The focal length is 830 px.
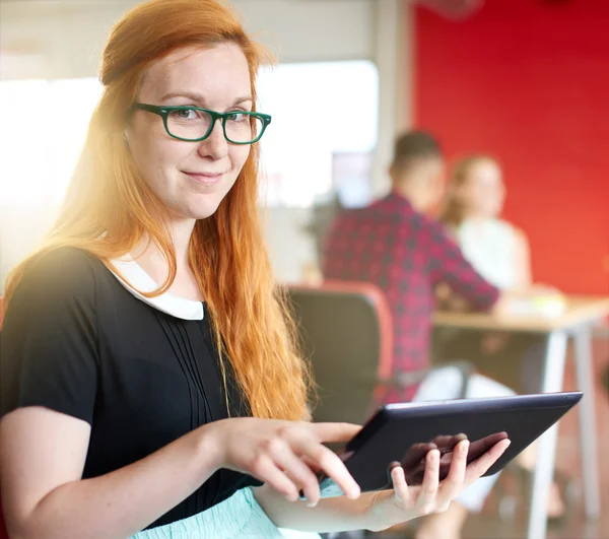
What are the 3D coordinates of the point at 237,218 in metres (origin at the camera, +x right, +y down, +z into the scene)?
(-0.10, -0.07, 1.19)

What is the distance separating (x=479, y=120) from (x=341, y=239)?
373 cm

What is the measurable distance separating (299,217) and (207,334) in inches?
223

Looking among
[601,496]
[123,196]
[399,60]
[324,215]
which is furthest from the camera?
[399,60]

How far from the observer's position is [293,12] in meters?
6.39

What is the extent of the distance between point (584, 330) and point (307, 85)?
13.2ft

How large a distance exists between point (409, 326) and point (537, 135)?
373cm

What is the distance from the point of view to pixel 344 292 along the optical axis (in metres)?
2.53

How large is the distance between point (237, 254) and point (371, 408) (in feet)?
5.32

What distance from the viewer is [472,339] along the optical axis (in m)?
3.55

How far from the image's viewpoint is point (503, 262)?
13.3 feet

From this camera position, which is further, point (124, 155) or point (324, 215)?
point (324, 215)

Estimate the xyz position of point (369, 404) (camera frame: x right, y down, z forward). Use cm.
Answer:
(21, 44, 268)

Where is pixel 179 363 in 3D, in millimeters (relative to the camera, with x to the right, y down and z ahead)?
(-150, 113, 990)

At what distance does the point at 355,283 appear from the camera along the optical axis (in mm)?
2951

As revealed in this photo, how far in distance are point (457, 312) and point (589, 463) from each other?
0.92 m

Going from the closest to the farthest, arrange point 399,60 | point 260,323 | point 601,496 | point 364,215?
point 260,323, point 364,215, point 601,496, point 399,60

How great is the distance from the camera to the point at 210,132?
37.9 inches

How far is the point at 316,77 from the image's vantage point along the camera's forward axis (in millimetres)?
6613

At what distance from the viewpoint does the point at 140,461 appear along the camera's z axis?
0.82 meters

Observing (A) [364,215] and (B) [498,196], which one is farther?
(B) [498,196]

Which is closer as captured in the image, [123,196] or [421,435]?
[421,435]

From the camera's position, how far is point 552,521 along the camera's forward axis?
320cm
